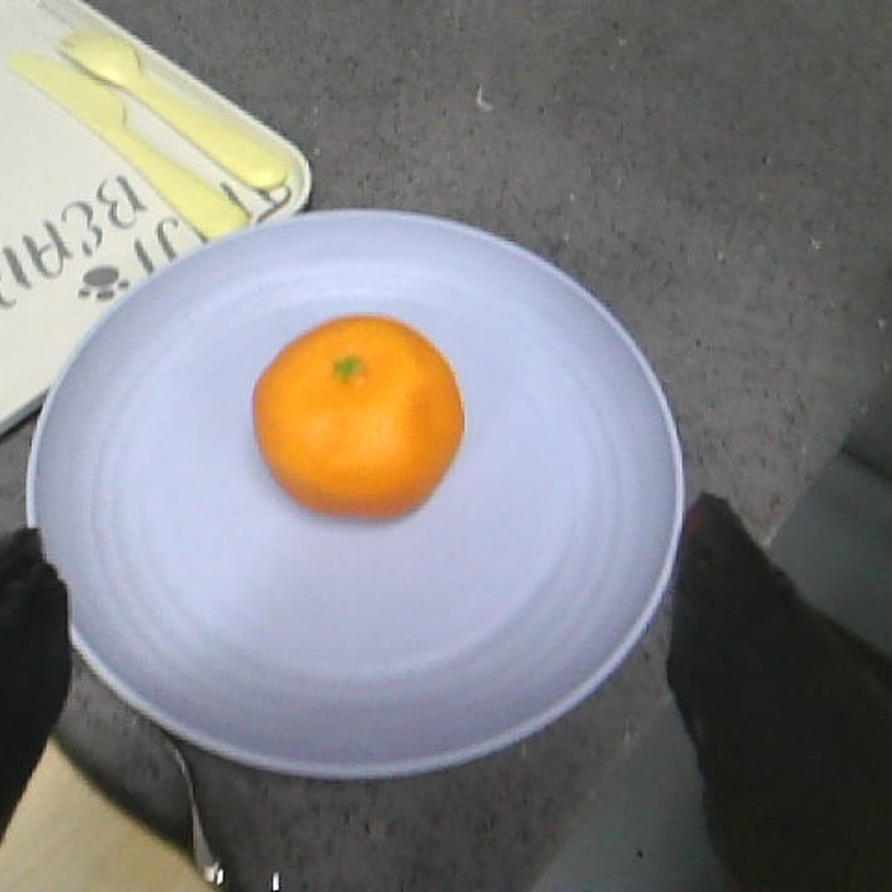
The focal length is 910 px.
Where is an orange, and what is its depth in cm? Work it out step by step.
Position in the image: (359, 409)
Opposite edges: (253, 417), (463, 417)
Size in the image = 463 - 253 = 210 px
Real size ~ 7.0 cm
Depth = focal length * real size / size in the image = 910 * 7.0 / 210 = 30.3 cm
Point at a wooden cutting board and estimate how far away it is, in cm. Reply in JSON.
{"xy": [69, 840], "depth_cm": 26.3}
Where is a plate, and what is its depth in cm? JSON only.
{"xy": [292, 640], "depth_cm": 30.6}
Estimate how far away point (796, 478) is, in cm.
34.9
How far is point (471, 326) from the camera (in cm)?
37.4
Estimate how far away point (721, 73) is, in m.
0.475
